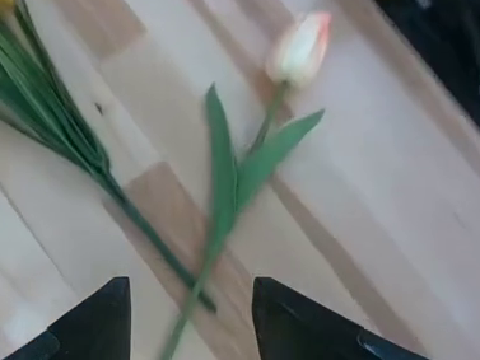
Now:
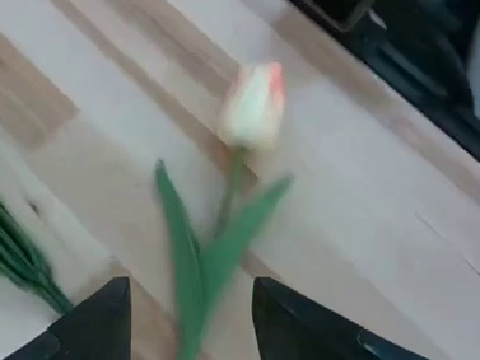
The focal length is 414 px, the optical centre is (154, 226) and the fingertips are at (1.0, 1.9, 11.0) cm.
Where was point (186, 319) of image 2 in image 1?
[217, 221]
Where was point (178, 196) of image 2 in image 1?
[225, 117]
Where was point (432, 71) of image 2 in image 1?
[452, 42]
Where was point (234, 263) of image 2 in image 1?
[263, 181]
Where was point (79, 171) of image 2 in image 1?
[142, 83]
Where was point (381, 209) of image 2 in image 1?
[390, 154]
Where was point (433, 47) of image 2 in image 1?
[459, 22]
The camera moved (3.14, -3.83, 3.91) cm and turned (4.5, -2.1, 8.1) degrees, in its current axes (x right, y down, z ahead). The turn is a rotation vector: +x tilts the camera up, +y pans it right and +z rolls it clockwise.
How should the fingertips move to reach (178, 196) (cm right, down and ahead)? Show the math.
Match in image 1: (225, 117)
Lens distortion: small
With the camera's turn undone = (225, 117) rotated by (-4.5, 2.1, -8.1) degrees = (226, 141)
Disparity in y = 141 - 196 = -55 px
Pixels from centre = 141 - 226 = -85 px
Depth = (focal length * move down - pixels from centre * move ahead) / disparity = (414 * (-3.83) - (-85) * 3.91) / (-55) = (-1585.62 - (-332.35)) / (-55) = -1253.27 / (-55) = 22.8 cm
Right of the camera = (x - centre x) * depth / focal length = (178 - 154) * 22.8 / 414 = 1.3 cm
Down from the camera = (y - centre y) * depth / focal length = (196 - 226) * 22.8 / 414 = -1.7 cm
From the fingertips = (right, down, depth) - fingertips = (1.3, -1.7, 22.8) - (1.0, 1.9, 11.0) = (0.3, -3.6, 11.8) cm
Would the fingertips close on that exact spot? no
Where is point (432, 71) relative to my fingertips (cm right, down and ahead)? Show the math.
Match in image 1: (452, 42)
Lens distortion: small, but the point shifts too little to triangulate reliably
Depth ~ 23.8 cm
Right of the camera ~ 16.2 cm
Down from the camera ~ -9.0 cm
From the fingertips = (right, down, depth) - fingertips = (16.2, -9.0, 23.8) - (1.0, 1.9, 11.0) = (15.2, -10.9, 12.8) cm
Would the fingertips close on that exact spot? no
